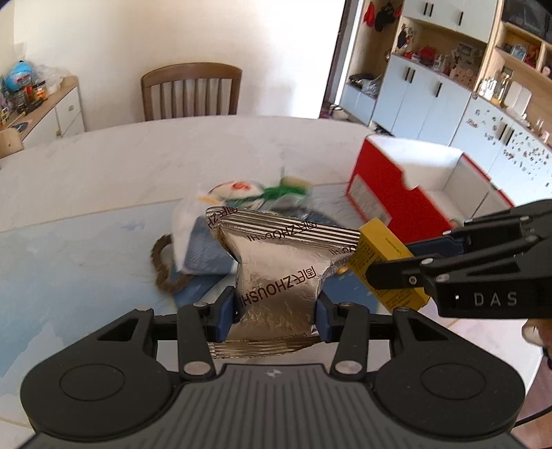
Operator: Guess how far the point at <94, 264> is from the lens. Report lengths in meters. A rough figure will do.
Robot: 0.25 m from the camera.
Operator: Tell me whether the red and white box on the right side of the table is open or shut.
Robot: The red and white box is open at the top.
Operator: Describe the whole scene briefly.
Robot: A black gripper is in front of a crinkled, shiny packet with printed lettering, over a pale table in a bright room. Behind the packet are a pale plastic bag, some green items and a yellow-orange block, with a red and white box to the right. A wooden chair, a window and white cabinets are in the background.
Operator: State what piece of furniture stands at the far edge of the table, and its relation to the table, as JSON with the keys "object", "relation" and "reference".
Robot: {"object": "wooden chair", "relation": "next to", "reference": "table"}
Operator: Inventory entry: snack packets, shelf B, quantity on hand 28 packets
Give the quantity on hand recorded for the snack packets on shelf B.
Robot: The recorded quantity on hand is 28 packets.
